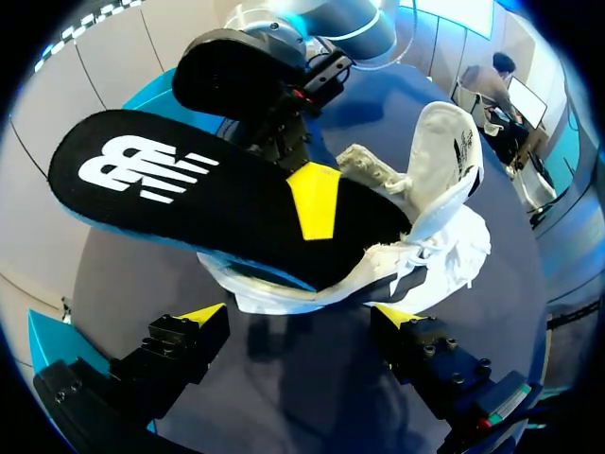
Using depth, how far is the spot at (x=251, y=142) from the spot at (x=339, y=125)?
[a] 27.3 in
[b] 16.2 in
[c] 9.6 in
c
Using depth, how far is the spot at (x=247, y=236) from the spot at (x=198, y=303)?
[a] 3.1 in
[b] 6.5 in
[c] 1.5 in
b
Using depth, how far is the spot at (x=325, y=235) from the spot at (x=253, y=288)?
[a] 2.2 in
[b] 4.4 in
a
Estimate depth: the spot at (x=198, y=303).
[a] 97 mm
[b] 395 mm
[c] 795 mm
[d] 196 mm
d
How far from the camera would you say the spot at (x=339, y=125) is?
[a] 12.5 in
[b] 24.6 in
a
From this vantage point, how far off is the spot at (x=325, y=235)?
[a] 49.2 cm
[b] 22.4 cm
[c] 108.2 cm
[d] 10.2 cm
d
